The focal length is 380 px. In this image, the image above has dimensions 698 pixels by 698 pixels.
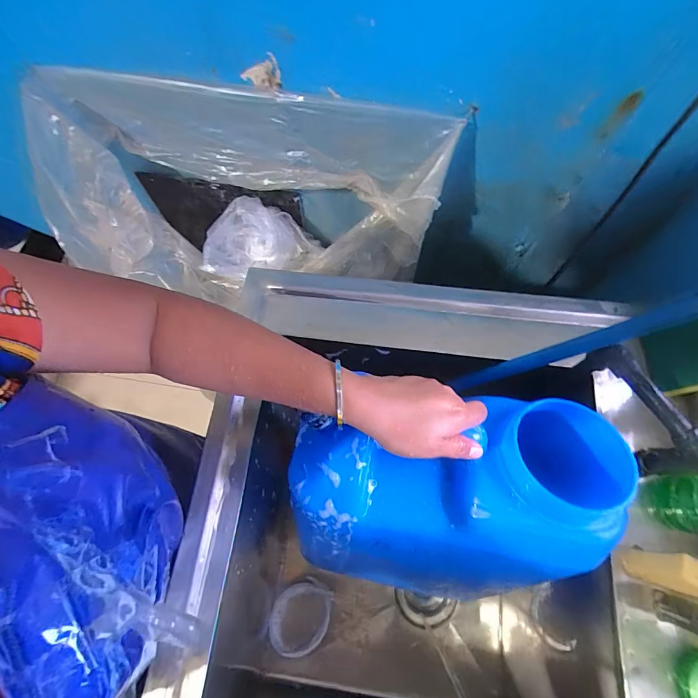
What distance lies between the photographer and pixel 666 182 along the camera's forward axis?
0.524m

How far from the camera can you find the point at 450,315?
1.779 feet

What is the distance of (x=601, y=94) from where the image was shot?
44.6 centimetres

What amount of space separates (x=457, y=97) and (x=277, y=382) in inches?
16.93

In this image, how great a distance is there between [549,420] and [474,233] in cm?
42.5

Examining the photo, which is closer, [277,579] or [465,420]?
[465,420]

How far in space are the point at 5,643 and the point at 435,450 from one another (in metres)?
0.276

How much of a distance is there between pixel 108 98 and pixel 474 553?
2.545ft

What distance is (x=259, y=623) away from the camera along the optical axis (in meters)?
0.715

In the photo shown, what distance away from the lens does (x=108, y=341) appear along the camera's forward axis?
0.997 feet

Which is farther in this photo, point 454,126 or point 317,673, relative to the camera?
point 317,673

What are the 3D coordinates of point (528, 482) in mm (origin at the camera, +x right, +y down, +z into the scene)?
(166, 123, 355)

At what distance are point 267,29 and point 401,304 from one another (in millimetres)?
372

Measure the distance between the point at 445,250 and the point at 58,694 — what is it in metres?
0.751

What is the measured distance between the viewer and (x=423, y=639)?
69.3 centimetres

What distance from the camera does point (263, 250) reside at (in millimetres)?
707

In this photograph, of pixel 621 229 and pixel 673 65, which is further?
pixel 621 229

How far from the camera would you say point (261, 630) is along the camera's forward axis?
71.3 cm

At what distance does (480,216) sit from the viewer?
676 millimetres

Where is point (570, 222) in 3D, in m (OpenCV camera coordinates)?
(0.360, -0.207, 0.627)

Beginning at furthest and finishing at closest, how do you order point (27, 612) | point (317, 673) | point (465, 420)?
1. point (317, 673)
2. point (465, 420)
3. point (27, 612)

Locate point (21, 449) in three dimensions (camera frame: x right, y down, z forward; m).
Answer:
(-0.186, 0.057, 0.218)

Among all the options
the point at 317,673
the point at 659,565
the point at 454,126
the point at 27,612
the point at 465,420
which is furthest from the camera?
the point at 317,673
